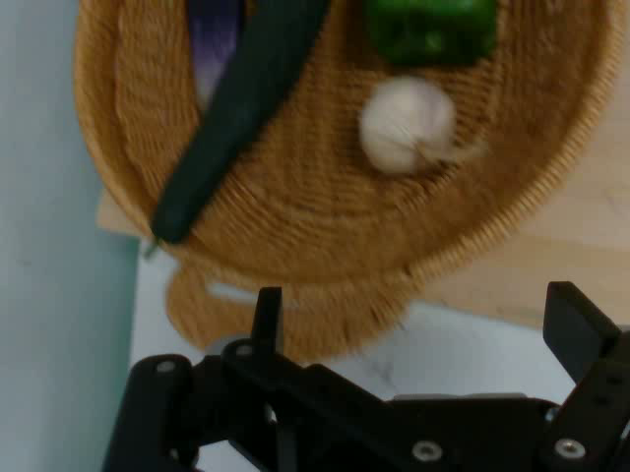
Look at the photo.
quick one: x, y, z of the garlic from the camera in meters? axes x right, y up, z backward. (0.043, 0.056, -0.280)
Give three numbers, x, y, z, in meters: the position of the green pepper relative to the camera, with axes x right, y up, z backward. (0.045, 0.095, -0.280)
